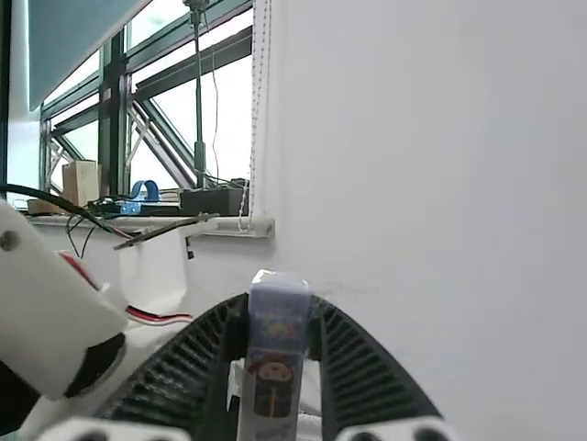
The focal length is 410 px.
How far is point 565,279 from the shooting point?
1.251 feet

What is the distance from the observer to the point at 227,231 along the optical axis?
72.1 cm

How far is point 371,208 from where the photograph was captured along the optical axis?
1.749ft

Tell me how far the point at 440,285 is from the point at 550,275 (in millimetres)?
111

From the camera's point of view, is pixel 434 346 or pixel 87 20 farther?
pixel 87 20

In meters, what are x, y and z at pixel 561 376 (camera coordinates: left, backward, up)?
(-0.238, -0.379, -0.142)

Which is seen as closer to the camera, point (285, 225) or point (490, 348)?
point (490, 348)

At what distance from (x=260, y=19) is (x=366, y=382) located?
68.5 centimetres

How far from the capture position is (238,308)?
0.118m

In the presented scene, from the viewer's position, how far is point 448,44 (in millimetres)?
453

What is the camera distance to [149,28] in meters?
1.333

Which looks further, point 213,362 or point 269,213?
point 269,213

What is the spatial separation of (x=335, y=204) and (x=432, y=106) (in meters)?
0.181

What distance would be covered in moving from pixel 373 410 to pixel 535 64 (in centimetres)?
41.9

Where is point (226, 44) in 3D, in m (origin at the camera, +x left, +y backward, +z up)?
(0.195, -1.062, 0.451)

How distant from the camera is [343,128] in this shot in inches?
22.15

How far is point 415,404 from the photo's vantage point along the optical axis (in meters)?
0.084

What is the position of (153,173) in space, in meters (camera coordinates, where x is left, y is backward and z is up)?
(0.517, -1.443, 0.166)

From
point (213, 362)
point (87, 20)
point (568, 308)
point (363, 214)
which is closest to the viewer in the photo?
point (213, 362)

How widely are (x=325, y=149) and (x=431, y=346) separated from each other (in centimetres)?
29.3

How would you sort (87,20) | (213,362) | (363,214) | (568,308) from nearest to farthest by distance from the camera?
(213,362) → (568,308) → (363,214) → (87,20)

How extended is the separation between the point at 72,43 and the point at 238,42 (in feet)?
2.910

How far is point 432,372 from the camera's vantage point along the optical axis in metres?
0.468
